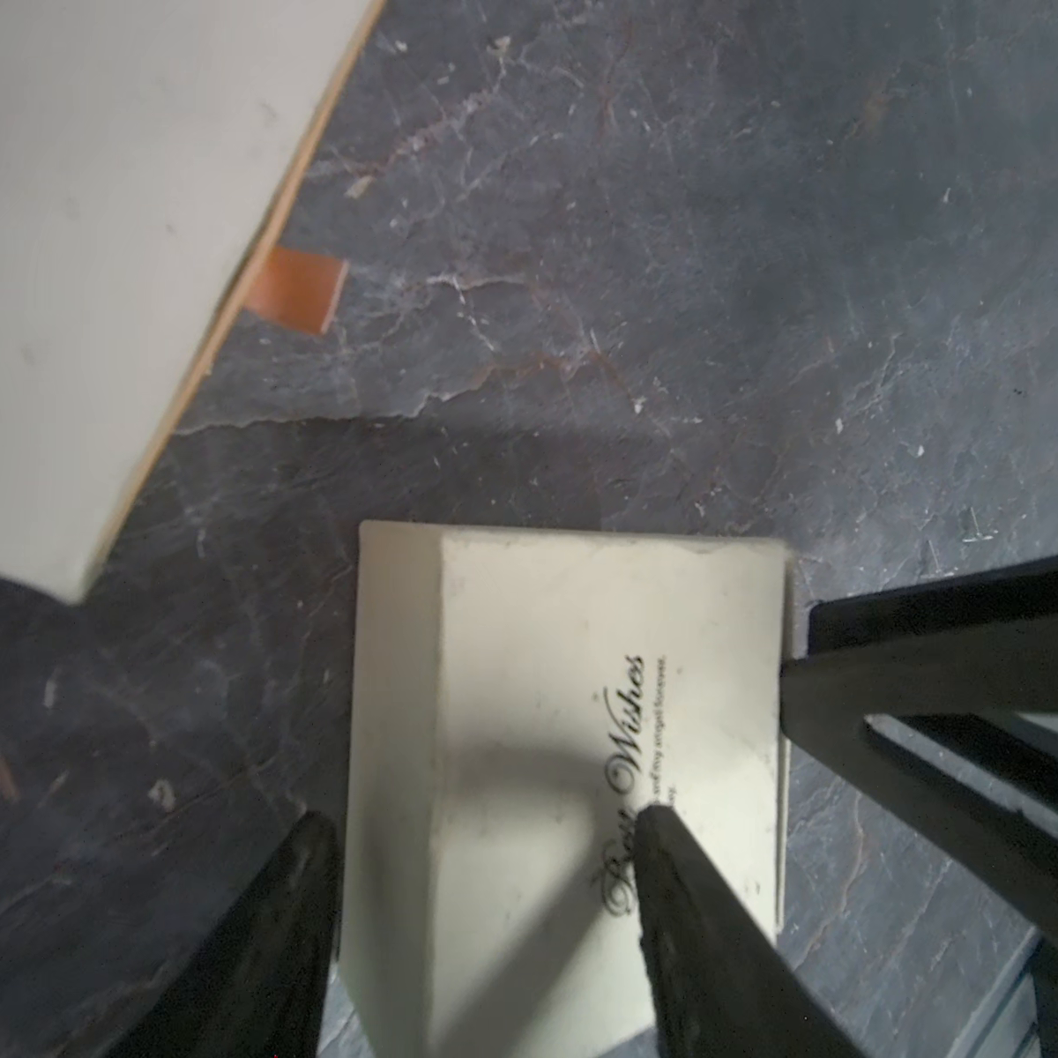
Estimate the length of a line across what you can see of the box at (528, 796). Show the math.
Actual span: about 8.5 cm
Edge pixels: (349, 788), (784, 808)
Apparent span = sqrt((784 - 349)^2 + (808 - 788)^2) = 435 px
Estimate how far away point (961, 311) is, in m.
0.233
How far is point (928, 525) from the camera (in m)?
0.221
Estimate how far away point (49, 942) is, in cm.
8.8
